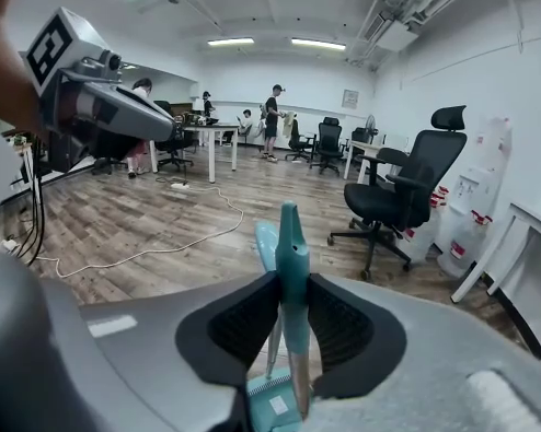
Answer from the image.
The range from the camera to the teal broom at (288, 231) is 0.3 feet.
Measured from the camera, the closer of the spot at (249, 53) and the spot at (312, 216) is the spot at (312, 216).
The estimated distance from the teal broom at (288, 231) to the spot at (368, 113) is 18.1 feet.
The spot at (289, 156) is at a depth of 13.8 feet.
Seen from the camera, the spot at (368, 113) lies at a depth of 12.3 feet.
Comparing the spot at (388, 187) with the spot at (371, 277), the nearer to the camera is the spot at (371, 277).
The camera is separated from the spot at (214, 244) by 3.9 feet.
